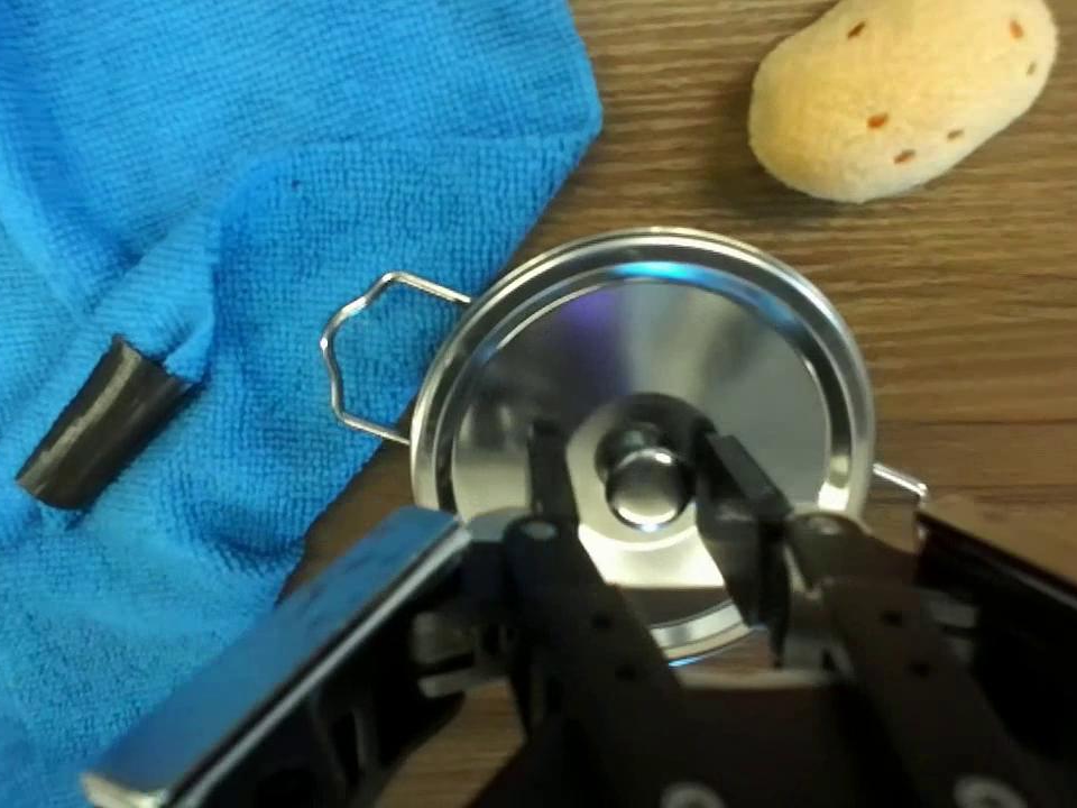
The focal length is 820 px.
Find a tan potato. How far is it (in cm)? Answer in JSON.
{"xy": [901, 102], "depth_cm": 15.3}
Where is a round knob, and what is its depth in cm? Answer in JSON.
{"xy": [647, 489], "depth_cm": 17.0}
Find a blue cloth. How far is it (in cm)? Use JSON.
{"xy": [68, 167], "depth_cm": 18.1}
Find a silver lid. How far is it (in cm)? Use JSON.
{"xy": [743, 369], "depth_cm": 17.3}
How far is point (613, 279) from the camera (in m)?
0.168
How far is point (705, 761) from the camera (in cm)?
7.5
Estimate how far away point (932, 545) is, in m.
0.121
